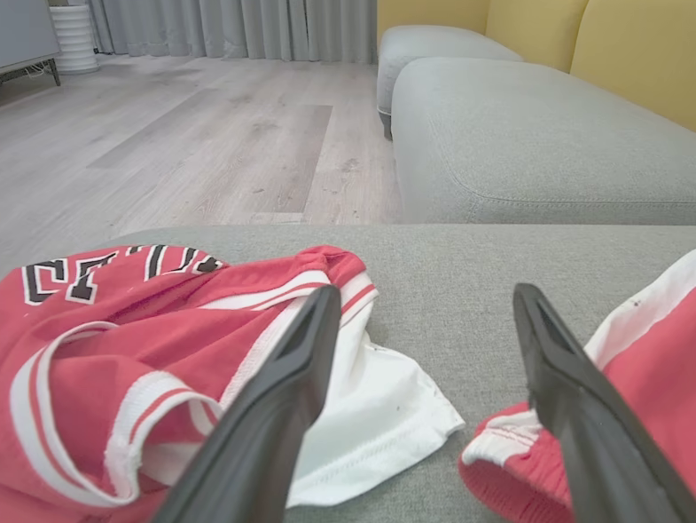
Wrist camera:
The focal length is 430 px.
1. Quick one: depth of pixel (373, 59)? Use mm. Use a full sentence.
Pixel (373, 59) lies at roughly 3497 mm from the camera.
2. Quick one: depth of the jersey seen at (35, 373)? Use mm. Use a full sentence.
The jersey seen at (35, 373) lies at roughly 177 mm from the camera.
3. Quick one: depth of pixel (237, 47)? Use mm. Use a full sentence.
Pixel (237, 47) lies at roughly 3523 mm from the camera.
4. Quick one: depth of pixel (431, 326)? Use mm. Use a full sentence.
Pixel (431, 326) lies at roughly 259 mm from the camera.
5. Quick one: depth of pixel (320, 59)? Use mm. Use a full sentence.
Pixel (320, 59) lies at roughly 3525 mm from the camera.
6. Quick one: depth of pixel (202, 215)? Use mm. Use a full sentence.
Pixel (202, 215) lies at roughly 1270 mm from the camera.
